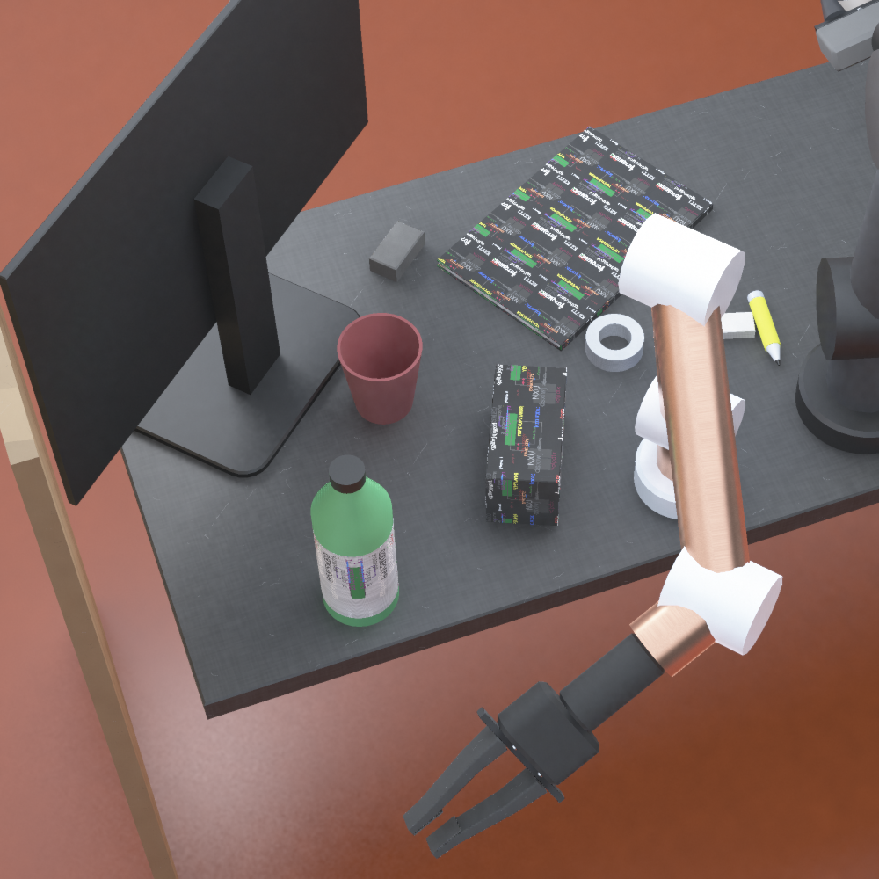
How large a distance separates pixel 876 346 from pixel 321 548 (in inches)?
20.37

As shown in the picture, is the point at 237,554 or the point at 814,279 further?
the point at 814,279

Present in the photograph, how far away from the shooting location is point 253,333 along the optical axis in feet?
6.493

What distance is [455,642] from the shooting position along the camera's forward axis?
2.593 m

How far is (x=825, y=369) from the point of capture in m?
1.998

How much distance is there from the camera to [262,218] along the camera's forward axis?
6.432 feet

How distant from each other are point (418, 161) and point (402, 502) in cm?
116.2

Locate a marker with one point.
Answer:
(765, 324)

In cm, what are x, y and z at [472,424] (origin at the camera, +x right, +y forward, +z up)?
(3.1, 201.6, 1.5)

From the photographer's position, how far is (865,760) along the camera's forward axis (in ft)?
8.165

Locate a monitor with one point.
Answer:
[195,252]

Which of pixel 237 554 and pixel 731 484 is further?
pixel 237 554

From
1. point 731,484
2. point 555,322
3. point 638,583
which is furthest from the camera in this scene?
point 638,583

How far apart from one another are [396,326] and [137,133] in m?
0.390

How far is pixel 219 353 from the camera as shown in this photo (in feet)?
6.756

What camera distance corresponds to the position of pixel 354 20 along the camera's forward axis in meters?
1.971

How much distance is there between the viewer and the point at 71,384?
175.2cm

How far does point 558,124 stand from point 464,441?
3.834 ft

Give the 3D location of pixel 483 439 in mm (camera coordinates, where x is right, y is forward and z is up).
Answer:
(41, 2006, 0)
